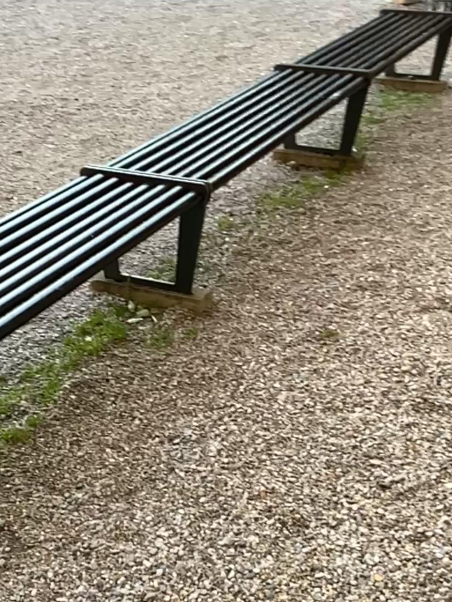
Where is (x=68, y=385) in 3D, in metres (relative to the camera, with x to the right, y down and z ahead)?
(-0.52, 0.28, 3.17)

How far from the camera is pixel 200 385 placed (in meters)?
3.17

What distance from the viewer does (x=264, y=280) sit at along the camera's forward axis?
157 inches

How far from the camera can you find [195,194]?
3.59m

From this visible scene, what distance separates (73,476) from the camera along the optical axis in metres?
2.68

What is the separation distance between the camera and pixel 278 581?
2300mm

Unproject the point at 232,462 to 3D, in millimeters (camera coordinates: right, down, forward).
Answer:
(20, 468, 2760)

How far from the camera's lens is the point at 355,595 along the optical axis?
2.27 metres

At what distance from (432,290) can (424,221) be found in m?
0.78

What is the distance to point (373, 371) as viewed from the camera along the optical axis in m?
3.27

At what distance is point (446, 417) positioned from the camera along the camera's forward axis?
3011 mm

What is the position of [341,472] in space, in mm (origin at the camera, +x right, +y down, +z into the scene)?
(329, 486, 2729)

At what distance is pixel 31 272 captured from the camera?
2.82m
